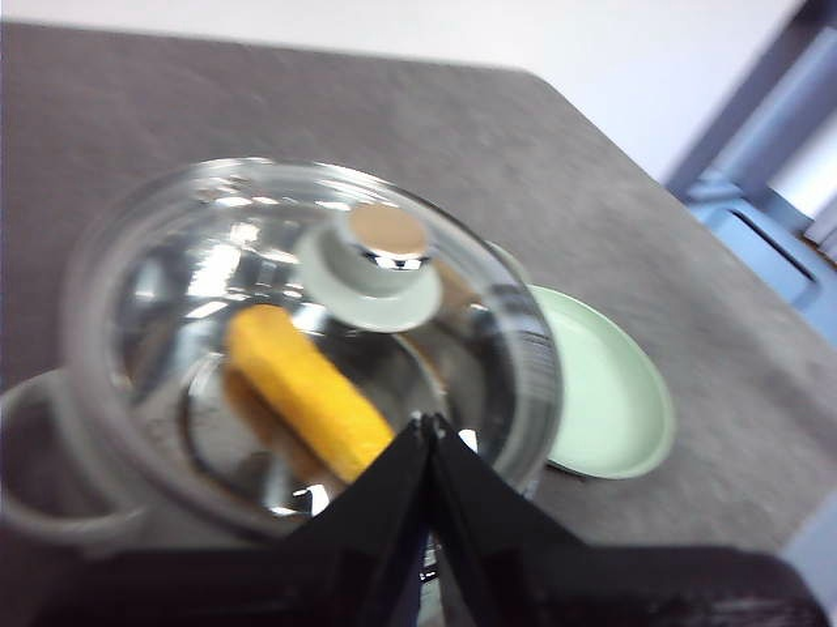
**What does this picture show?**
A wrist-camera view of a metal pot with a clear lid and a yellow object visible through it, on a grey table beside a pale green plate.

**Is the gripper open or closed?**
Closed.

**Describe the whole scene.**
A metal pot covered by a transparent lid with a knob on top sits on a grey tabletop, and a long yellow object shows through the lid. A pale green plate lies to the right of the pot, and dark gripper fingers reach in from the bottom. Beyond the table are a white surface and a blurry blue object.

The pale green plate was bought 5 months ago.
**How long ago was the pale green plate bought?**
5 months ago.

**Is the point at (307, 389) further left than the gripper is? Write 1 for yes and 0 for no.**
1

